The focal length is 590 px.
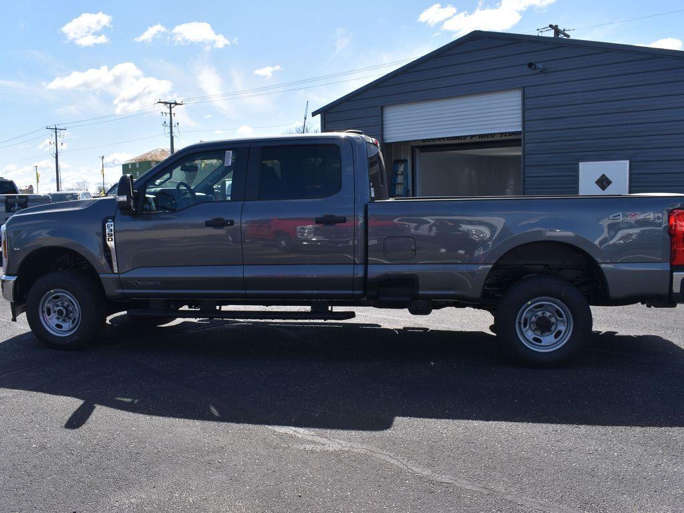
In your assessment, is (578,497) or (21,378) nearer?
(578,497)

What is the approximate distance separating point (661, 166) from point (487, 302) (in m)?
9.25

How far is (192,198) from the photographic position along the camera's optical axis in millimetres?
5770

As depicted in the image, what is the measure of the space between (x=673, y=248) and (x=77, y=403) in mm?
5028

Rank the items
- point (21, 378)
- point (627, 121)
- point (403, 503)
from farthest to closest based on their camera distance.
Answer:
point (627, 121) > point (21, 378) > point (403, 503)

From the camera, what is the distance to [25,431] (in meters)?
4.05

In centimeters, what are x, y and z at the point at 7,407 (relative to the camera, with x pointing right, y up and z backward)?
(-256, -115, -453)

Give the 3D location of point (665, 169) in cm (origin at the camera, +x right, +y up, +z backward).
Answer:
(687, 185, -1257)

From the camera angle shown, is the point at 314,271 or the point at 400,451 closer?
the point at 400,451

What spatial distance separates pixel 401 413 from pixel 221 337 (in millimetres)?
3013

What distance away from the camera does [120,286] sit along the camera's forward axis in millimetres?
5914

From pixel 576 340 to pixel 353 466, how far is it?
8.68 ft

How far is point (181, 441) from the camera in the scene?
386 cm

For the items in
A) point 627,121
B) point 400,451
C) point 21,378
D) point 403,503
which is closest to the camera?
point 403,503

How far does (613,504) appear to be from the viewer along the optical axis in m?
3.02

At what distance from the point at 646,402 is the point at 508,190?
869 inches

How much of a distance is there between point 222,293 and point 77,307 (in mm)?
1555

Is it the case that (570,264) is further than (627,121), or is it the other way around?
(627,121)

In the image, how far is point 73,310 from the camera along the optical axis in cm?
607

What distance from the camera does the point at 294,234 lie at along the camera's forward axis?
550 cm

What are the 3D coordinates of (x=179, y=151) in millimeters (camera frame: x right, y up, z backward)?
(-1613, 1043, -5871)

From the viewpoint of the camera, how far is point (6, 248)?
614 cm

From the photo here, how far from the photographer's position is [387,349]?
6.07 meters
